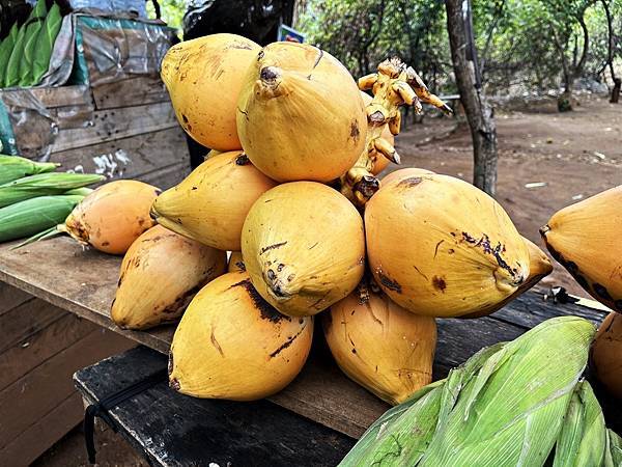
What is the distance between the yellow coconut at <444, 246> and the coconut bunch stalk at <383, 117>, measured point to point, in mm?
around 202 mm
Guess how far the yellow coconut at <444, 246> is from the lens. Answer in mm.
around 786 mm
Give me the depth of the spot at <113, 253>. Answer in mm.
around 1107 mm
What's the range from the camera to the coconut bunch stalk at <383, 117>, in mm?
around 877 mm
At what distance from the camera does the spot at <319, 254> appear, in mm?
around 793 mm
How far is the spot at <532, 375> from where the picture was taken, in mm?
around 760 mm
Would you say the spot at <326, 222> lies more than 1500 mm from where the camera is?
no
